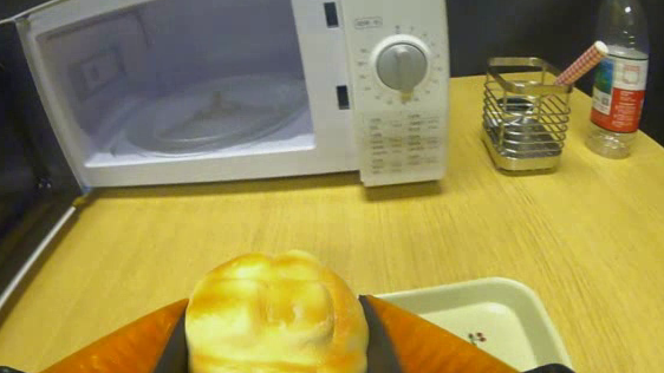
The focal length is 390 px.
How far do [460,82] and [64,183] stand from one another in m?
0.573

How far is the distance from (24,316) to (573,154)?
556 millimetres

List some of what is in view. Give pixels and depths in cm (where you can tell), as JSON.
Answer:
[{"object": "clear plastic bottle", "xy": [619, 67]}, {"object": "white microwave", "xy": [395, 56], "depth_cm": 26.0}, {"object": "wire holder", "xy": [523, 117]}, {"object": "golden bread bun", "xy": [277, 338], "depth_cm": 10.8}, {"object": "white square plate", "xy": [493, 308], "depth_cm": 21.5}, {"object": "round wooden table", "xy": [648, 269]}]

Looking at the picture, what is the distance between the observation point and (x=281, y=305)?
116mm

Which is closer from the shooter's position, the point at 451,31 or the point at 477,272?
the point at 477,272

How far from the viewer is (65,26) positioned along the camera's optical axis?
271 mm

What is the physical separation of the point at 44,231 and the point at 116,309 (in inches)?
6.07

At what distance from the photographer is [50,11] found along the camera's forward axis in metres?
0.250

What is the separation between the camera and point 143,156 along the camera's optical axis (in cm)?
35.5

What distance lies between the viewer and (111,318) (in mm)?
232

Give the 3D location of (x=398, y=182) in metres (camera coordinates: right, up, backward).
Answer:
(0.062, 0.004, -0.355)

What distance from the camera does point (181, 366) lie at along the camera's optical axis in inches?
3.99

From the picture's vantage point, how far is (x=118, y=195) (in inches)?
15.13

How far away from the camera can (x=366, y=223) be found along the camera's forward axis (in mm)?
311

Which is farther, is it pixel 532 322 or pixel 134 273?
pixel 134 273

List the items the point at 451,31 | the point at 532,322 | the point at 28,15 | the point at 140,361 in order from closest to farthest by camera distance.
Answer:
the point at 140,361, the point at 532,322, the point at 28,15, the point at 451,31

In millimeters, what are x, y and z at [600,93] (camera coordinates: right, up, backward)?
(288, 100, -324)

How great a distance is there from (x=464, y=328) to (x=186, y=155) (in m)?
0.292
